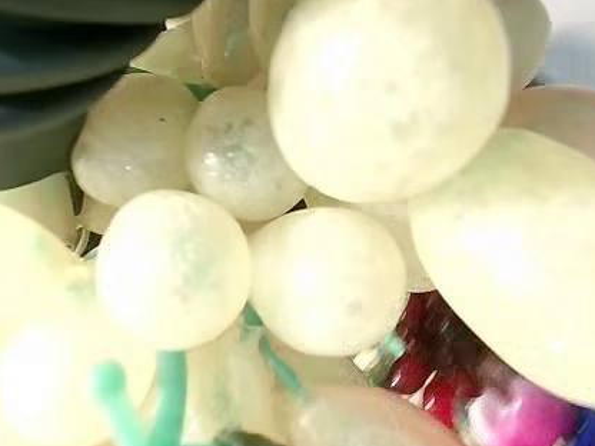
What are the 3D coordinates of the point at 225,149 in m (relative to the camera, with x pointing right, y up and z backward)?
(-0.011, 0.011, -0.068)

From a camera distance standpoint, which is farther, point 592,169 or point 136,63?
point 136,63

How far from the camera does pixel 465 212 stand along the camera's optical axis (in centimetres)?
6.0

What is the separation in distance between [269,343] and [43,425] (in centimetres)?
3.0

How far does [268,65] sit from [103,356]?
0.160 feet

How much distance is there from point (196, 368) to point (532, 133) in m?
0.057

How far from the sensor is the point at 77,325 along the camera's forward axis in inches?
2.45

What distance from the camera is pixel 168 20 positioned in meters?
0.064

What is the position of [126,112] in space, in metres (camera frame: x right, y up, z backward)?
(-0.028, 0.018, -0.076)

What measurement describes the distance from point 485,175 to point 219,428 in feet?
0.161

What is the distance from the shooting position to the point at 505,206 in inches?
2.23

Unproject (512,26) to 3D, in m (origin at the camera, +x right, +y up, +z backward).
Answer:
(0.037, 0.034, -0.076)

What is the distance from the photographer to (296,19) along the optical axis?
6.1 cm

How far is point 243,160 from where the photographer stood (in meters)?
0.068

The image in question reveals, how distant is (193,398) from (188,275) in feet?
0.061

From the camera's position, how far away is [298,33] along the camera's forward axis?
59mm

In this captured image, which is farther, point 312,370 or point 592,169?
point 312,370

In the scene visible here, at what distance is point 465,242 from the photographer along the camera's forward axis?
0.201 feet

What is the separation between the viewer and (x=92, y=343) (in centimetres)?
6.2

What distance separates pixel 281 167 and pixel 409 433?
44 millimetres
